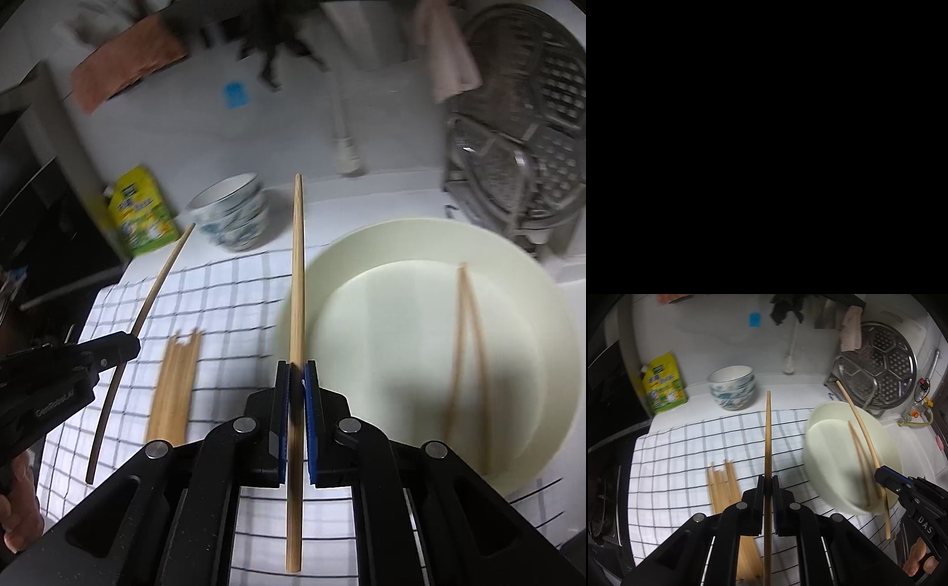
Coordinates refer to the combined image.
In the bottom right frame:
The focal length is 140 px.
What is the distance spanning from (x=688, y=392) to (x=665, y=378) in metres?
0.10

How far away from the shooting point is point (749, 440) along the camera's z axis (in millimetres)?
316

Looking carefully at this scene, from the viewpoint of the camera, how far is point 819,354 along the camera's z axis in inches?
15.97

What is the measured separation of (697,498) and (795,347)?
1.656ft

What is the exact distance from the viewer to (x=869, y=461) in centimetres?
28.6

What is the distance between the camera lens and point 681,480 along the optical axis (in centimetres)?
24.2

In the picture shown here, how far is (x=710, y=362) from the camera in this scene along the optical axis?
0.33m

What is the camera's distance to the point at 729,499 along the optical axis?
235 mm

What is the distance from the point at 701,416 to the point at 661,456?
0.518 feet

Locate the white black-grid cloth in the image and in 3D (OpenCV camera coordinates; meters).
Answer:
(678, 451), at (-0.210, 0.016, 0.275)

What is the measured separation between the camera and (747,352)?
34.7 cm

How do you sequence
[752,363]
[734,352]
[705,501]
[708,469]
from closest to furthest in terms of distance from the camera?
[705,501], [708,469], [734,352], [752,363]

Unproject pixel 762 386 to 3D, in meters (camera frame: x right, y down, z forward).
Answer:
(-0.017, -0.203, 0.454)

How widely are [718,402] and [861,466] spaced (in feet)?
1.30

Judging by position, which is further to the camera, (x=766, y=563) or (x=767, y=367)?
(x=767, y=367)

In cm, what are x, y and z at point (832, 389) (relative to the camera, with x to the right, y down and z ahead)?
(26.4, -22.8, 48.9)

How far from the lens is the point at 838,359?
401 mm

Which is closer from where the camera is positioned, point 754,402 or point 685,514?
point 685,514
